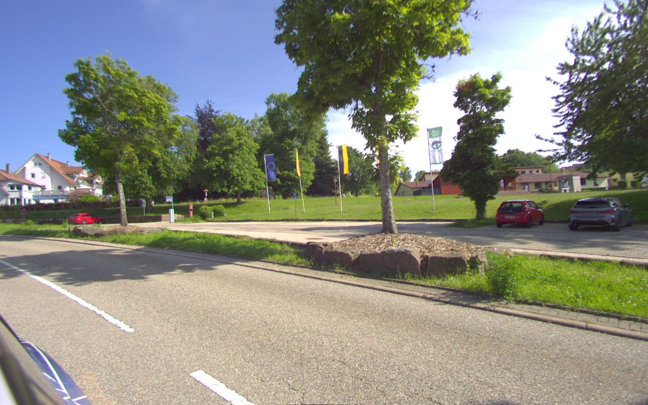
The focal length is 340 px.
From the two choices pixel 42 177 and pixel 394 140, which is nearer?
pixel 394 140

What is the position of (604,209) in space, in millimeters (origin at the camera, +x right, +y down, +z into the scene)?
(12134, 327, 14290)

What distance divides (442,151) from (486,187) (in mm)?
8714

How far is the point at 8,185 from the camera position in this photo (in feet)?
208

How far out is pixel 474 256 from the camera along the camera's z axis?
6248 mm

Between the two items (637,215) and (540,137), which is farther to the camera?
(540,137)

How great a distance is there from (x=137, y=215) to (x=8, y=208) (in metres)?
30.8

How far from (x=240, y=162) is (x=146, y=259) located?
138 feet

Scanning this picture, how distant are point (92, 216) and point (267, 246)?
44.0 m

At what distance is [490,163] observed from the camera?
21185mm

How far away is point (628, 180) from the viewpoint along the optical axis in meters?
57.0

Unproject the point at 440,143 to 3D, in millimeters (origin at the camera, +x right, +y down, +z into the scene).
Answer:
(10423, -4838, 28803)

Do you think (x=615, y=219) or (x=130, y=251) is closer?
(x=130, y=251)

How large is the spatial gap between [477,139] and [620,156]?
6719 millimetres

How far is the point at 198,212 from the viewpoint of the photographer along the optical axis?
5012 cm

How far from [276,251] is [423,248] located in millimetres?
4260

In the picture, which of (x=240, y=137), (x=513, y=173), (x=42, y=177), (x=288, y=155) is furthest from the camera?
(x=42, y=177)

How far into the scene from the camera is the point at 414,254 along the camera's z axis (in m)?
6.23

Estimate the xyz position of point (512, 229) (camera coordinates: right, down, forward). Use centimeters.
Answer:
(996, 140, 1731)

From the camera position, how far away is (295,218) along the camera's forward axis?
3688cm

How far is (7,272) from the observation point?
8.14m

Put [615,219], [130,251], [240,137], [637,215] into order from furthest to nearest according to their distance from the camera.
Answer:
[240,137]
[637,215]
[615,219]
[130,251]

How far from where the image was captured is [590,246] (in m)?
10.6
